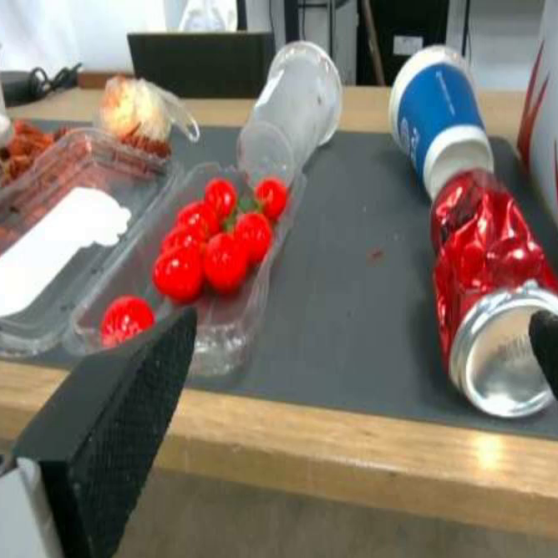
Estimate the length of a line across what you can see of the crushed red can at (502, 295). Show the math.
True size ≈ 13.0 cm
Opposite edges: (488, 172), (516, 416)
Size in the image = √((516 − 488)² + (416 − 172)²) = 246 px
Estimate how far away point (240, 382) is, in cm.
22.2
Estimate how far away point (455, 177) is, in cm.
27.4
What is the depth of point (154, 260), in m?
0.279
